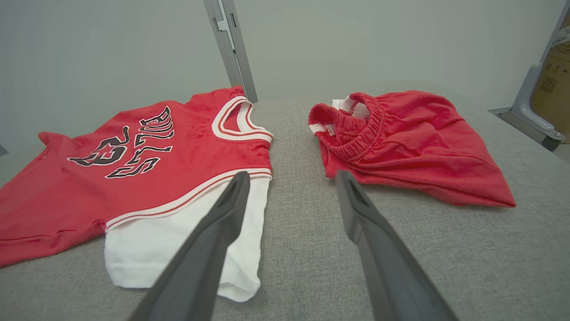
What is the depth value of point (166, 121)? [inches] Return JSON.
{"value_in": 13.1}
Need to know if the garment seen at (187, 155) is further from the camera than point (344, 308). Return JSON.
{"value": true}
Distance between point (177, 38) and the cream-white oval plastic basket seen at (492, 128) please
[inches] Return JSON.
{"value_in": null}
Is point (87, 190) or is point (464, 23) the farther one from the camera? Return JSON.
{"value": "point (464, 23)"}
